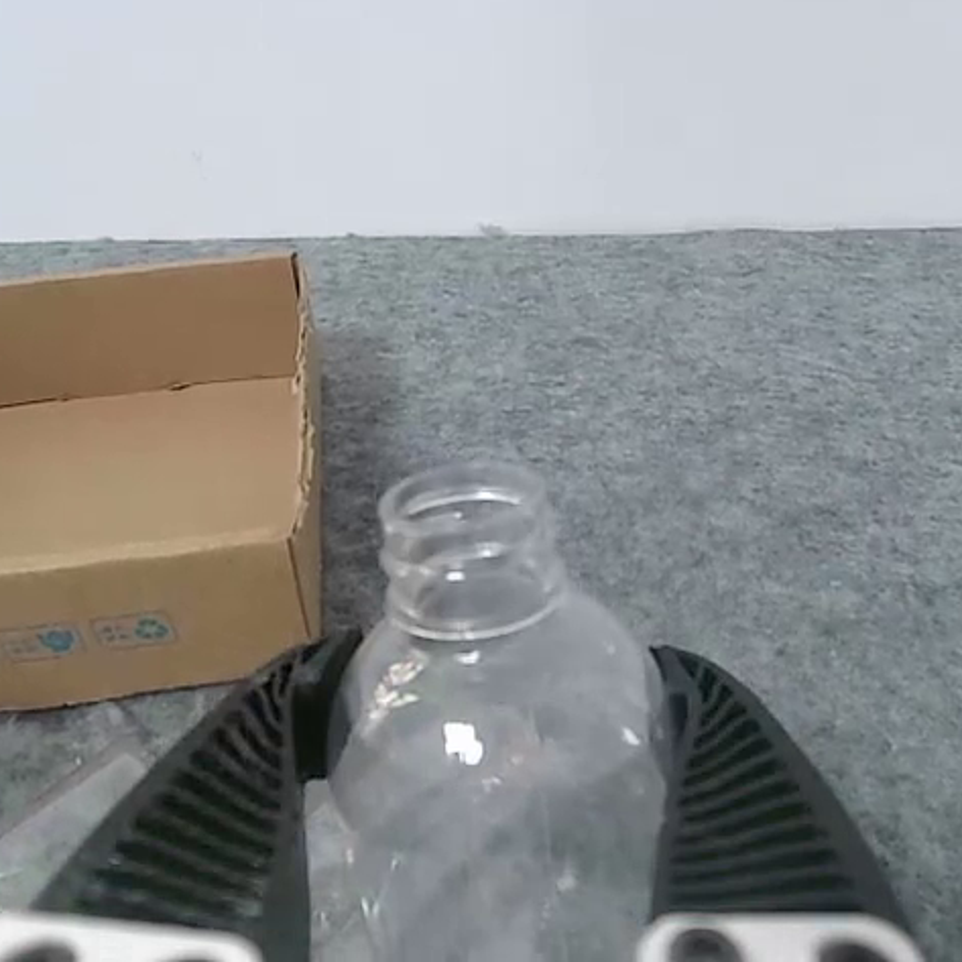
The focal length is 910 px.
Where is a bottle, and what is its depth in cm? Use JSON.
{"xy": [497, 773], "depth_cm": 10.9}
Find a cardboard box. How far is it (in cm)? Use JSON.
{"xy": [80, 454], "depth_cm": 33.4}
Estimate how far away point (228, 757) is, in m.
0.10
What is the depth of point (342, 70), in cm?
41.7
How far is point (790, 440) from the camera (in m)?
0.33
